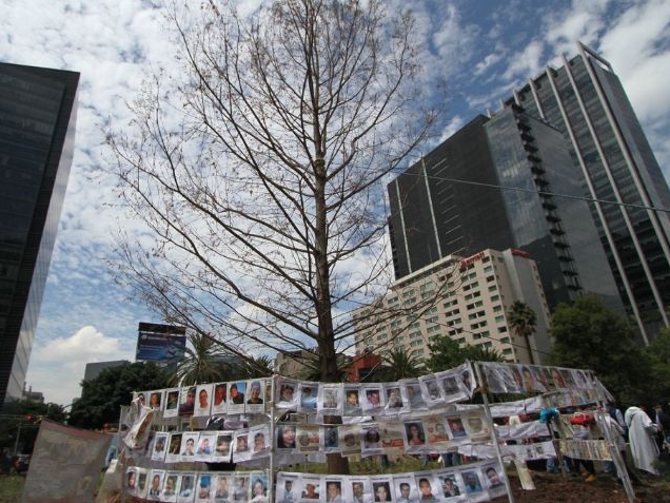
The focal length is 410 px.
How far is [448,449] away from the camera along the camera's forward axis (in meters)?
4.97

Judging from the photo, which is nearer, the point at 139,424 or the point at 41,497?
the point at 41,497

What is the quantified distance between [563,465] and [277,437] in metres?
4.81

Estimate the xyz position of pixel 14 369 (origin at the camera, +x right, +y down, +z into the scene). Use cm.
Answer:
(-5462, 2008, 6396)

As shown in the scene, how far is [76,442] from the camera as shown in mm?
5200

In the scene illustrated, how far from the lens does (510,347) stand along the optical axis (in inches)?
3173

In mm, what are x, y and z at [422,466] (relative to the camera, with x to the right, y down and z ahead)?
(1781, 4458, 8680)

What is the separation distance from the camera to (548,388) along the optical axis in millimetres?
5734

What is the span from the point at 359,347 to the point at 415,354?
74.8 metres

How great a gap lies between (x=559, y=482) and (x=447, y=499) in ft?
10.9

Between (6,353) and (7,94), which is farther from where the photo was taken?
(7,94)

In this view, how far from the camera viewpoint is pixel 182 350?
41630mm

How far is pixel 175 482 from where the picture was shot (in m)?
5.22

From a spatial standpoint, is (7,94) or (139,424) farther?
(7,94)

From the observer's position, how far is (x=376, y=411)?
515cm

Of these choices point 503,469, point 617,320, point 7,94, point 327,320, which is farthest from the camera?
point 7,94

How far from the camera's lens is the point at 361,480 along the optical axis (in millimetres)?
4602

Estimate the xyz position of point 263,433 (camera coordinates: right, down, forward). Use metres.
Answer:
(-0.88, 2.22, 4.89)

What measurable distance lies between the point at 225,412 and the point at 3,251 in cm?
7653

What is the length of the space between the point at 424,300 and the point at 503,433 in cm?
225

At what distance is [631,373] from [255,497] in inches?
1902

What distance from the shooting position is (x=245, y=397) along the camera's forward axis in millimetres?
5291

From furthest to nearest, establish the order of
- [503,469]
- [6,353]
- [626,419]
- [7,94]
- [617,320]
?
[7,94]
[6,353]
[617,320]
[626,419]
[503,469]
